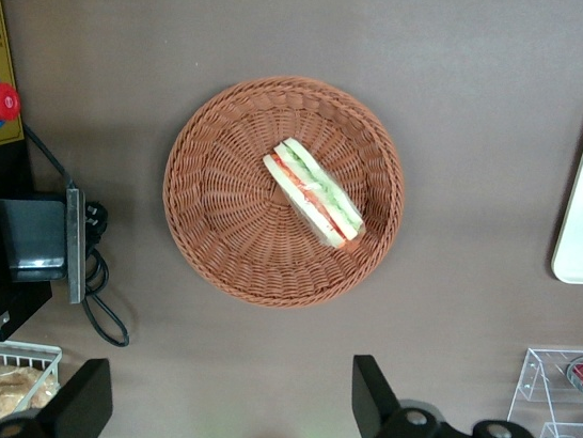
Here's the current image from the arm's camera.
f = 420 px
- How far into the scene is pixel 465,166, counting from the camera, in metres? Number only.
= 0.548
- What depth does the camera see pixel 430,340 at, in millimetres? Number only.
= 636
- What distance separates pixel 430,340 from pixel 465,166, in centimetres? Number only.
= 27.2
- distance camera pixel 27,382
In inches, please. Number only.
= 24.0
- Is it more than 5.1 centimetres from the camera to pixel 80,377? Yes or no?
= yes
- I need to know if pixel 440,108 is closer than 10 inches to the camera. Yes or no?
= no
